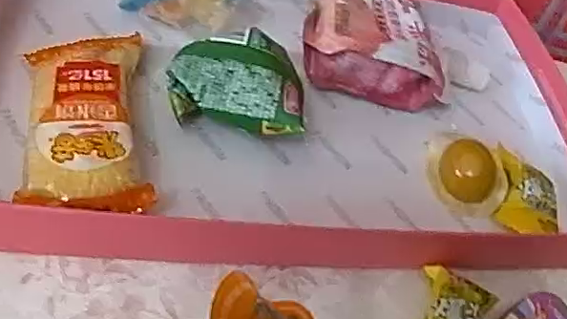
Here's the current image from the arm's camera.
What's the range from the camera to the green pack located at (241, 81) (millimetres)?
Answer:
225 millimeters
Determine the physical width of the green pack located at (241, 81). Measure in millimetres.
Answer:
52 millimeters
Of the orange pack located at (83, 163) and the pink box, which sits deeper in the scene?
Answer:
the pink box
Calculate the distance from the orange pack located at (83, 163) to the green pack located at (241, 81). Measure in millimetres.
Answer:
71 millimeters
